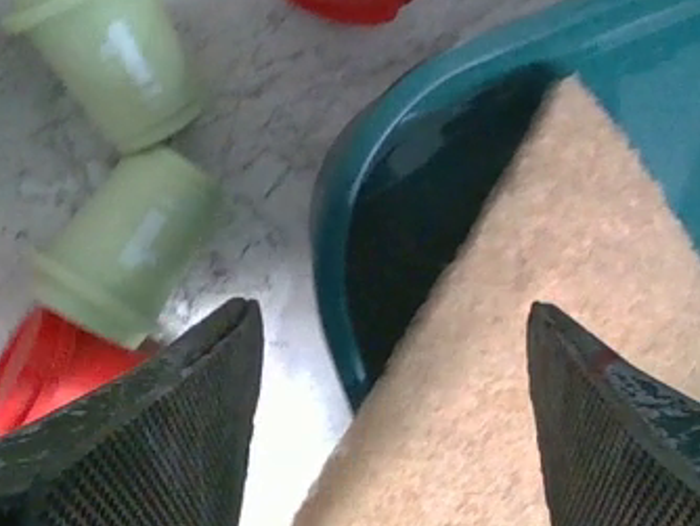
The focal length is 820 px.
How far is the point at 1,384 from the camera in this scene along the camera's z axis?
0.643 feet

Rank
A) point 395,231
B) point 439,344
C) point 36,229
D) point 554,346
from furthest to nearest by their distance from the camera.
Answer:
point 395,231 > point 36,229 > point 439,344 > point 554,346

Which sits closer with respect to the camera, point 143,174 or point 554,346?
point 554,346

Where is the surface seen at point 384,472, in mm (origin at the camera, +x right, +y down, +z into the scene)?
(7, 40, 158)

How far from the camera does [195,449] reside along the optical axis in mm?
103

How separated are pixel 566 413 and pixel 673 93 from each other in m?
0.16

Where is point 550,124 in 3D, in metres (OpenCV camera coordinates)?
(0.052, -0.036, 0.210)

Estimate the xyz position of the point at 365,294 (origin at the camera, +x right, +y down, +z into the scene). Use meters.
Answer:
(0.005, 0.009, 0.231)

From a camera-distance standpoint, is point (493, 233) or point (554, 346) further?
point (493, 233)

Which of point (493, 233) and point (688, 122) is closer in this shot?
point (493, 233)

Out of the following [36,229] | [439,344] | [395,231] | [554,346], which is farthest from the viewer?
[395,231]

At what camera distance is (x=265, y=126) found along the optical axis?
0.22 meters

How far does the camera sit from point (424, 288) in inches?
9.29

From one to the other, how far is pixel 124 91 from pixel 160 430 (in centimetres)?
11.2

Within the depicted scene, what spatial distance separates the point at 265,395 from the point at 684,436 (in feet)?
0.53

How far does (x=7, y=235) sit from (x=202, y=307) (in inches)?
2.03

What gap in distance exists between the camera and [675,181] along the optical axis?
25.1 cm

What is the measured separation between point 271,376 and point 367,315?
0.03 m

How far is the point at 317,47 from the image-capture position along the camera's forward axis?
0.22m

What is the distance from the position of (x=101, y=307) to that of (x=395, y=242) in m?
0.08

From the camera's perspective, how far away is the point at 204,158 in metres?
0.22

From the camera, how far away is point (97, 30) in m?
0.17

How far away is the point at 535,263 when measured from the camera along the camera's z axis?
0.640 ft
